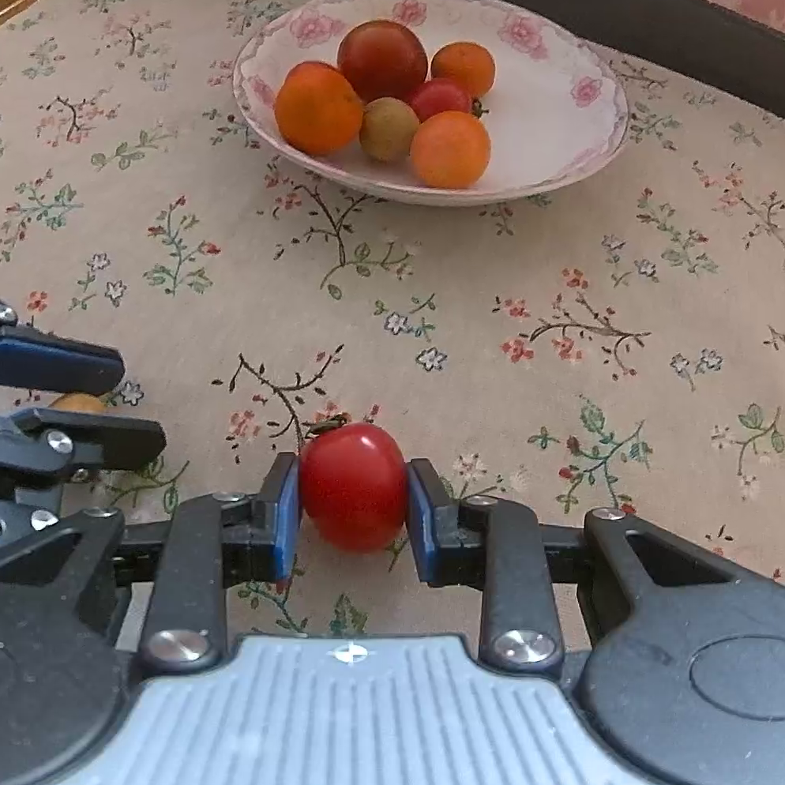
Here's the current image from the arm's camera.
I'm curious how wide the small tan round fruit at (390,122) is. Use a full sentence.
To fit around the small tan round fruit at (390,122), the fingers should spread 2 centimetres.
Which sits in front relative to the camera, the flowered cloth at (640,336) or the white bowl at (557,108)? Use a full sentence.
Of the flowered cloth at (640,336) and the white bowl at (557,108), nearest the camera position is the flowered cloth.
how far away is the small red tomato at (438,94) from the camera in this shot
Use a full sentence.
The camera sees the small red tomato at (438,94) at a depth of 24 centimetres.
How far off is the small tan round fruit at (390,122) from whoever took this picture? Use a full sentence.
The distance from the camera to the small tan round fruit at (390,122) is 23 centimetres.
